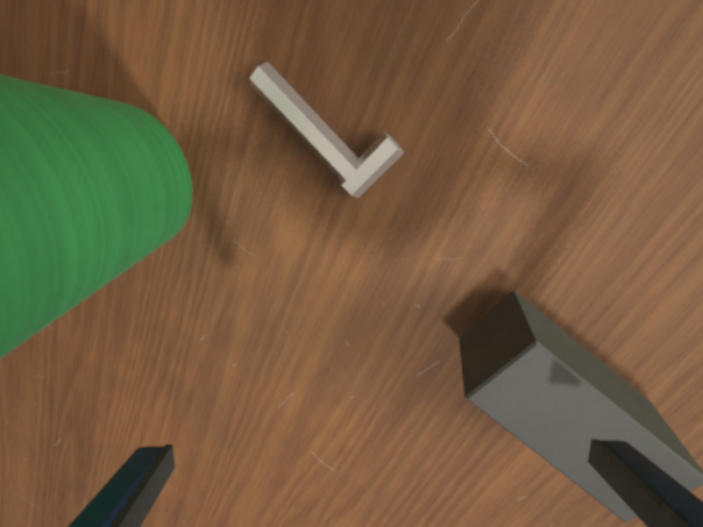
### Would the gripper have to move left or right to meet the cup @ x=59, y=203? Answer in a sentence.
Pretty sure it's left.

### I need the distance from the fingertips to the box @ x=563, y=399. Tell me briefly.
0.060 m.

### Distance from the end of the fingers to the hex key @ x=324, y=136, please. Tell me briefly.
About 0.098 m straight-line.

### Is the spot at x=633, y=44 less than 0.06 m from where the fingers end?
No

### remaining fingertip advance to the spot at x=336, y=492? Tell me briefly.
About 0.093 m along the axis.

### Lining up with the spot at x=336, y=492 — what's the left/right and up/down move for the gripper? Answer in a sentence.
Move 0.012 m left and 0.093 m down.

### What is the lateral distance, with direction, from the gripper tips to the spot at x=393, y=384? Tell me briefly.
0.014 m right to line up with the spot at x=393, y=384.

